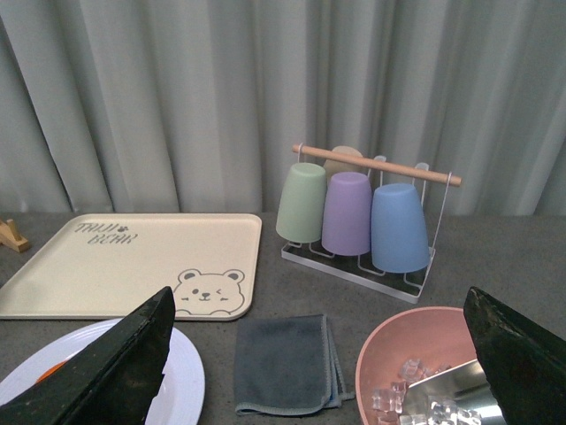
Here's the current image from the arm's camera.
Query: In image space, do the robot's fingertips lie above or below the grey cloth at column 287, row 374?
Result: In the photo, the robot's fingertips are above the grey cloth at column 287, row 374.
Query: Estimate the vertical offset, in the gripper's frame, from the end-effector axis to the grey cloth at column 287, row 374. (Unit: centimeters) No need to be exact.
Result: Shift 29 cm down.
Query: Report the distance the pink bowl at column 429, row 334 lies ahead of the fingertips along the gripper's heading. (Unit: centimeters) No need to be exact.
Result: 19 cm from the fingertips.
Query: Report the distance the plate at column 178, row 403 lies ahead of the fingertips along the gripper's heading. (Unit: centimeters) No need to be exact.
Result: 14 cm from the fingertips.
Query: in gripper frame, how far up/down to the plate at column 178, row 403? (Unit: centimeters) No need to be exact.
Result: Shift 28 cm down.
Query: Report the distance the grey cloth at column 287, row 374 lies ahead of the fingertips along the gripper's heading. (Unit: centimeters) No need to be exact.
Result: 19 cm from the fingertips.
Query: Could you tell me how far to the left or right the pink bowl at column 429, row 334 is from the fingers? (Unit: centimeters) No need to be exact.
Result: My estimate is 15 cm right.
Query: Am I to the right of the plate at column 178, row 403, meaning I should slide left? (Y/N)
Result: Y
